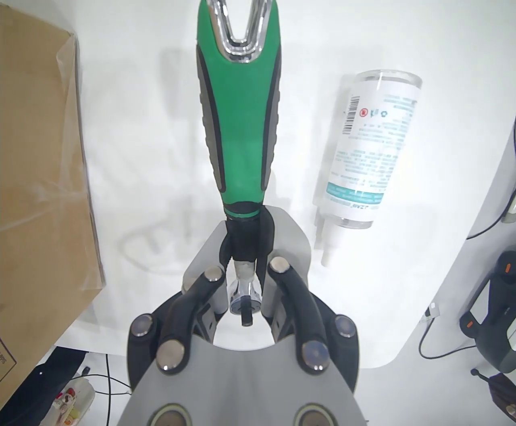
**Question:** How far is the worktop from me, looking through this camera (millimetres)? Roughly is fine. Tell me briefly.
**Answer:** 144 millimeters or so.

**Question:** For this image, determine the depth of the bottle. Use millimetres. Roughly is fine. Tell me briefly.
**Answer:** 116 millimeters.

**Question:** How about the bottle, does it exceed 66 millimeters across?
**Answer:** No.

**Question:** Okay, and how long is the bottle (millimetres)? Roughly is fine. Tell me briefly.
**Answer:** 119 millimeters end to end.

